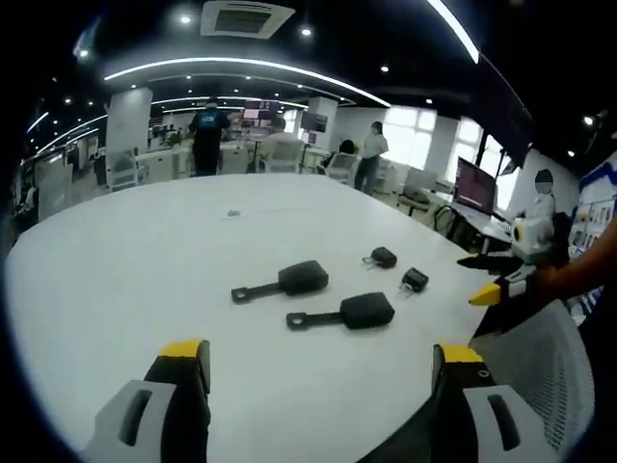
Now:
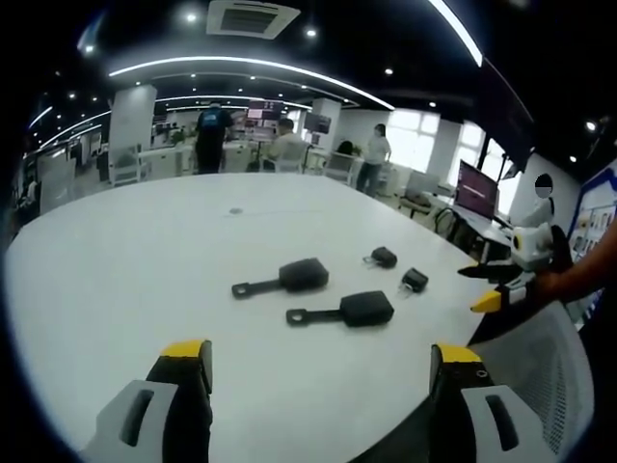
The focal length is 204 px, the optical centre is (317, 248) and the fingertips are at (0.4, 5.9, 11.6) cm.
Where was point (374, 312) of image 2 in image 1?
[374, 314]
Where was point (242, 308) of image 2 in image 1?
[241, 311]
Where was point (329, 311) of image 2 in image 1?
[329, 313]
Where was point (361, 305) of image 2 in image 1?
[361, 307]
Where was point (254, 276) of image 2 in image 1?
[252, 280]
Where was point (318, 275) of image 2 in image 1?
[317, 278]
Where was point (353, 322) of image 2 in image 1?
[353, 324]
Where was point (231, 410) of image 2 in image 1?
[230, 409]
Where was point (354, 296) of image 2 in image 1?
[354, 298]
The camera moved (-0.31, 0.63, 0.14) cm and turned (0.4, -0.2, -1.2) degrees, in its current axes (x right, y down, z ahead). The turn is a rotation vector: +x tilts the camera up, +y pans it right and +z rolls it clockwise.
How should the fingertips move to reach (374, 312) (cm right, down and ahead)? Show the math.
Match in image 1: (374, 314)
Lens distortion: small
Corrected for the turn = (374, 314) rotated by (-0.4, 0.2, 1.2) degrees = (373, 317)
Parallax in y = 317 − 312 = 5 px, too small to triangulate
Estimated depth ≈ 27.6 cm
Right of the camera ≈ 8.1 cm
Down from the camera ≈ 9.1 cm
Offset = (right, down, depth) − fingertips = (8.1, 9.1, 27.6) − (0.4, 5.9, 11.6) = (7.7, 3.2, 16.0) cm
If I closed now, would that point be between the fingertips? no
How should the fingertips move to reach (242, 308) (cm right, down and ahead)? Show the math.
Match in image 1: (241, 311)
Lens distortion: small
Corrected for the turn = (241, 311) rotated by (-0.4, 0.2, 1.2) degrees = (240, 311)
Parallax in y = 311 − 308 = 3 px, too small to triangulate
Estimated depth ≈ 26.6 cm
Right of the camera ≈ -10.6 cm
Down from the camera ≈ 8.4 cm
Offset = (right, down, depth) − fingertips = (-10.6, 8.4, 26.6) − (0.4, 5.9, 11.6) = (-11.0, 2.5, 15.0) cm
If I closed now, would that point be between the fingertips? no
